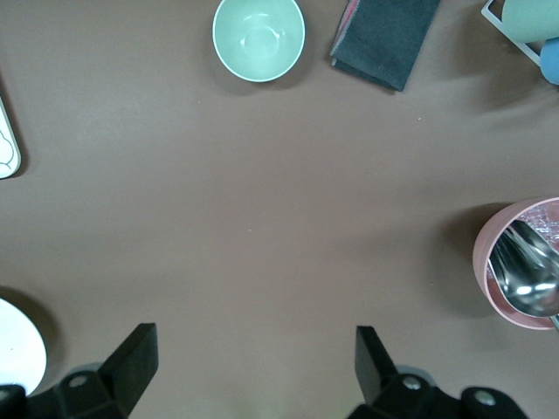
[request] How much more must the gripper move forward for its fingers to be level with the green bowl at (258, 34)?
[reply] ~34.6 centimetres
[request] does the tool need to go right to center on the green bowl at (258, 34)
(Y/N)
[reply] N
